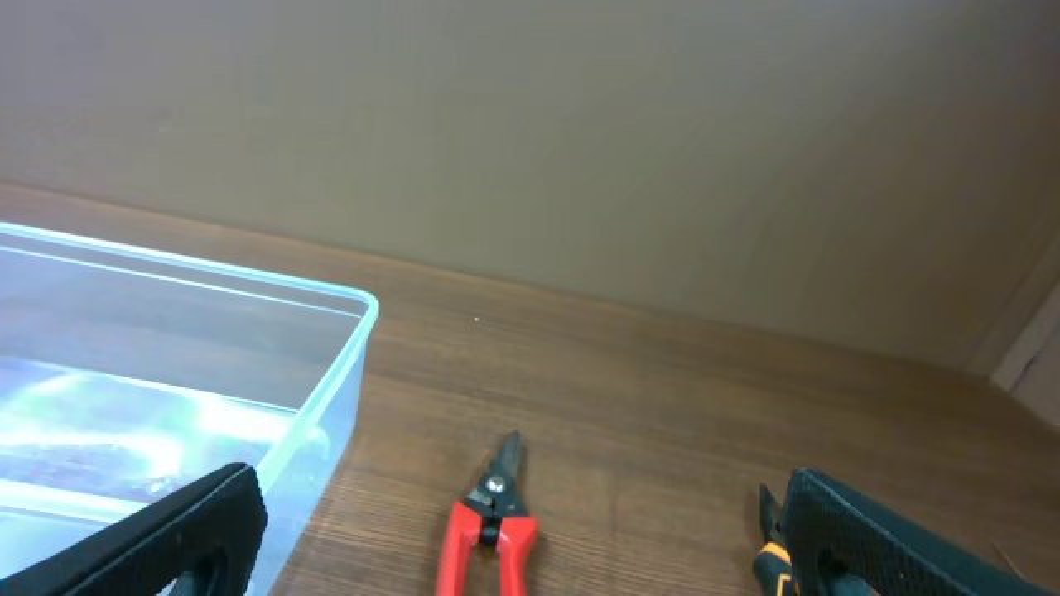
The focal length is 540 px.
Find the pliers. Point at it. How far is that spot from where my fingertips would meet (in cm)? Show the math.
Where the fingertips would meet: pixel (524, 493), depth ~ 9.5 cm
Pliers: pixel (491, 520), depth ~ 30.7 cm
Forward = object depth - fingertip depth = 30.7 - 9.5 = 21.2 cm
Right of the fingertips ~ -1.9 cm
Down from the fingertips ~ 9.4 cm
Distance = sqrt(forward**2 + right**2 + down**2) = sqrt(21.2**2 + (-1.9)**2 + 9.4**2) = 23.3 cm
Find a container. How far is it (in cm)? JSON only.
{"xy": [183, 358], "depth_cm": 36.0}
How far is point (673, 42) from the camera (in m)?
0.519
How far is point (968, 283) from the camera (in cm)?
59.5
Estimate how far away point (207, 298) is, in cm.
34.2
